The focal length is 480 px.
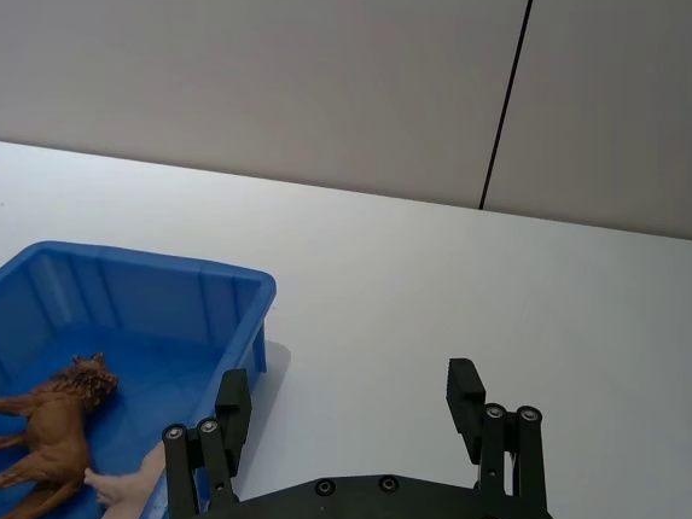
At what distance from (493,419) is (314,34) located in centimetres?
43.3

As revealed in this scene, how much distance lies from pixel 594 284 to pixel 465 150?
18.5 cm

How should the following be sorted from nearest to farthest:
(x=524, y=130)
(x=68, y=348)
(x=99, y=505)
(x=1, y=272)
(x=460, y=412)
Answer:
(x=460, y=412) → (x=99, y=505) → (x=1, y=272) → (x=68, y=348) → (x=524, y=130)

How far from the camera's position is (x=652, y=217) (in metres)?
0.502

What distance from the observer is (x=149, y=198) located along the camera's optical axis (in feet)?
1.685

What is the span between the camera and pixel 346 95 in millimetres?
501

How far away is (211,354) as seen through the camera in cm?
34.1

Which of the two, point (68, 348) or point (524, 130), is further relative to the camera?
point (524, 130)

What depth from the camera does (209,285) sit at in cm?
31.5

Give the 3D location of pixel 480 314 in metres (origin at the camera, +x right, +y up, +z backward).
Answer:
(0.110, -0.045, -0.395)

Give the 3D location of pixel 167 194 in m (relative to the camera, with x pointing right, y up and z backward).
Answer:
(-0.198, 0.072, -0.522)

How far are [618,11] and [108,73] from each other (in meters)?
0.520

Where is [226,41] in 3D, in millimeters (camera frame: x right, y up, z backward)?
(-125, 229, -492)

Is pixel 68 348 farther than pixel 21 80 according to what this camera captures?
No

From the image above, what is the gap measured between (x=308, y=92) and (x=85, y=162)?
29.3 cm

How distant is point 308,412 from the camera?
12.25 inches

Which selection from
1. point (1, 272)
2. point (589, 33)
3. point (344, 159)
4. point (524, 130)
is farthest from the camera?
point (344, 159)

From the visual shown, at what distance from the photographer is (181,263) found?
0.315 meters

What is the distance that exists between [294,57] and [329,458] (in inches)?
15.34

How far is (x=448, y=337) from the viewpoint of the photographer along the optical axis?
1.223ft

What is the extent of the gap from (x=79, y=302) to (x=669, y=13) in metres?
0.525

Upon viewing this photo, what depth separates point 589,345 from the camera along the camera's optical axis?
14.57 inches
